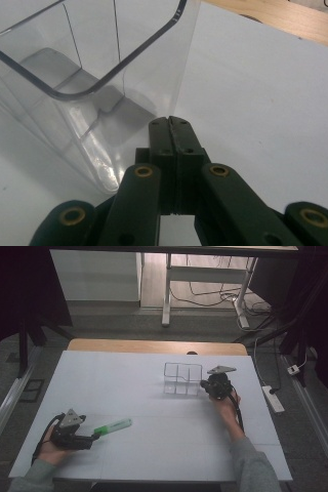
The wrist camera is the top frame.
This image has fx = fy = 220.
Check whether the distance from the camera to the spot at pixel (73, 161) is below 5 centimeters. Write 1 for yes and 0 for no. 0
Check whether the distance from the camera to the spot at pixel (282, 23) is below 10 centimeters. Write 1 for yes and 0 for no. 0
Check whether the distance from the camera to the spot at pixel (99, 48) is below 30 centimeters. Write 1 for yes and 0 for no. 1
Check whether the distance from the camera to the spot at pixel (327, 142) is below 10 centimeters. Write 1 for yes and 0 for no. 0
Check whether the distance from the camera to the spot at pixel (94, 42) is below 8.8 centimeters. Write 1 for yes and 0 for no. 0
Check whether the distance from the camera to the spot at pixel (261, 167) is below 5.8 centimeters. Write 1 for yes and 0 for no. 0
